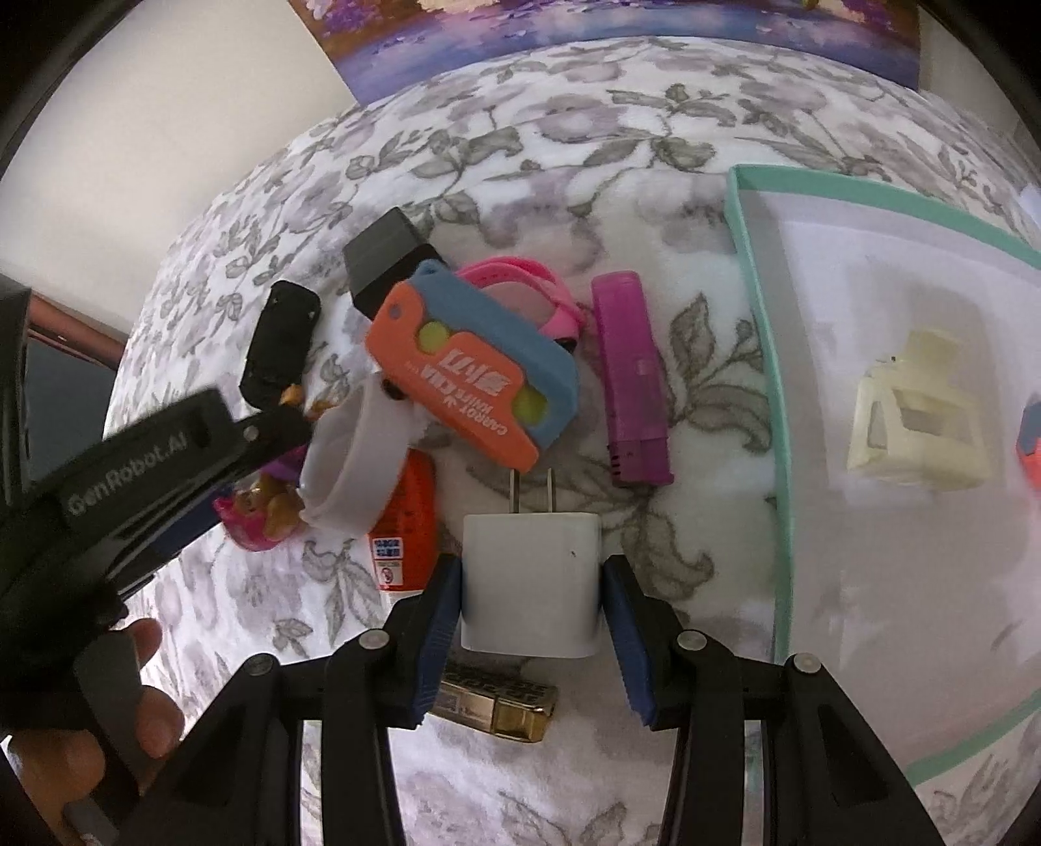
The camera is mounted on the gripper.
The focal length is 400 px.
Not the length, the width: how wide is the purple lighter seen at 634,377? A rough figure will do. Roughly 2cm
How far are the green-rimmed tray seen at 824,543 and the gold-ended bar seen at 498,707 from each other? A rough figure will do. Roughly 12cm
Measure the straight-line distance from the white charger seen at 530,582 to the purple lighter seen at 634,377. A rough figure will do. Roughly 7cm
